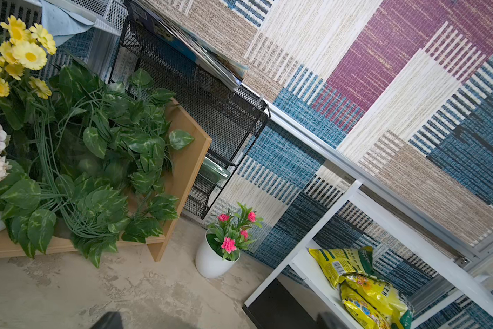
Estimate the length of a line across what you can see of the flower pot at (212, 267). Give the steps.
True span ≈ 8.2 cm
Edges: (197, 251), (225, 272)
Apparent span = sqrt((225 - 197)^2 + (272 - 251)^2) = 35 px
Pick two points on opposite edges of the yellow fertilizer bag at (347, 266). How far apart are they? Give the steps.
True span ≈ 11.5 cm
Edges: (320, 268), (372, 266)
Apparent span = sqrt((372 - 320)^2 + (268 - 266)^2) = 52 px
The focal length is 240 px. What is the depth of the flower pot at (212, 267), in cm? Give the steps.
Distance from the camera = focal length * true span / apparent span = 240 * 8.2 / 35 = 56.2 cm
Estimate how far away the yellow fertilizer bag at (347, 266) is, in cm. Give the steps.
Distance from the camera = focal length * true span / apparent span = 240 * 11.5 / 52 = 53.1 cm
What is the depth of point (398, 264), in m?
0.750
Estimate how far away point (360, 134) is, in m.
0.621
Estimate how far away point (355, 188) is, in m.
0.422
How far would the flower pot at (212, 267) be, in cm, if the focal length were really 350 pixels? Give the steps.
Distance from the camera = focal length * true span / apparent span = 350 * 8.2 / 35 = 82.0 cm
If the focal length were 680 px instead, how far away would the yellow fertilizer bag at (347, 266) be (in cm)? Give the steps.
Distance from the camera = focal length * true span / apparent span = 680 * 11.5 / 52 = 150.4 cm
